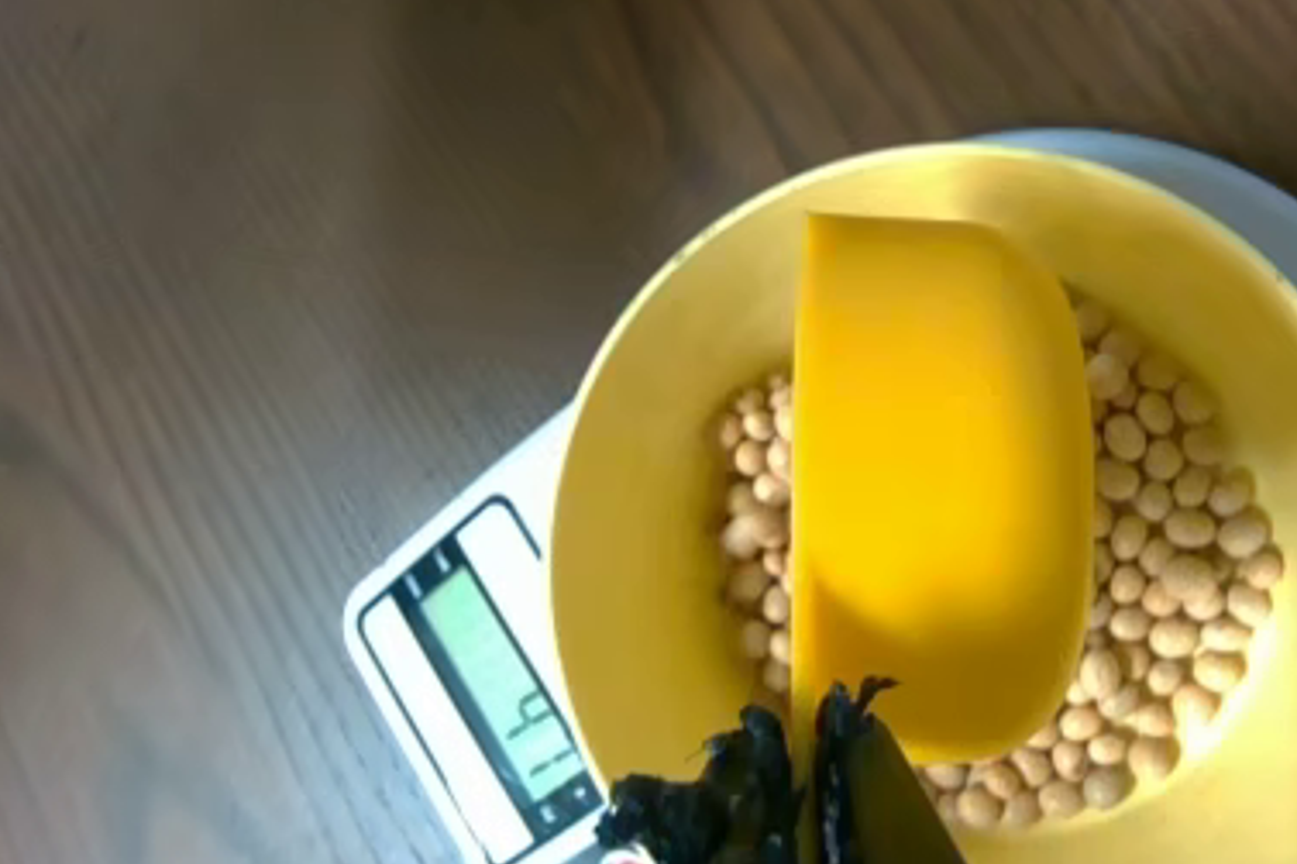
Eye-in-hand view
Question: Measure longest side of the scoop.
[A] 6.1 cm
[B] 2.8 cm
Answer: [A] 6.1 cm

Question: Check whether the scoop measures more than 1.4 cm from side to side.
[A] Yes
[B] No
Answer: [A] Yes

Question: How much is the distance from the bowl at (648,459) to the scoop at (937,476)?
[A] 7.4 cm
[B] 4.0 cm
Answer: [A] 7.4 cm

Question: Order the bowl and the scoop by distance to the camera: which is closest?
[A] the bowl
[B] the scoop
Answer: [B] the scoop

